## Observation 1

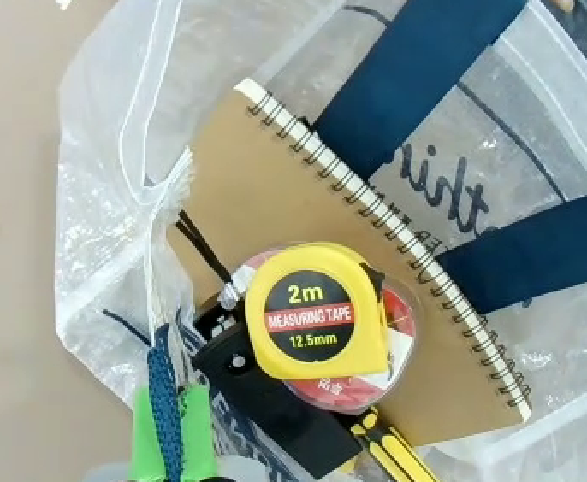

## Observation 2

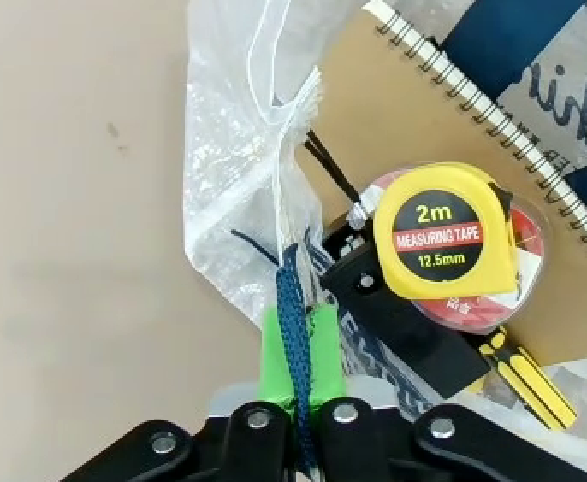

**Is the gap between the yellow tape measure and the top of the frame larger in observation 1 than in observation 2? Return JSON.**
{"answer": "yes"}

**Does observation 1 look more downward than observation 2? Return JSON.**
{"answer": "no"}

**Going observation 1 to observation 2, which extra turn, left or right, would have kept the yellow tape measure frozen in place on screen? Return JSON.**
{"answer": "right"}

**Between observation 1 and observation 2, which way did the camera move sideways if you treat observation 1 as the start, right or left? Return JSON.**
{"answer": "left"}

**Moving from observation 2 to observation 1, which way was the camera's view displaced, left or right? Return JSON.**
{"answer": "right"}

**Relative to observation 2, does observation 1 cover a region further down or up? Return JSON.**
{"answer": "up"}

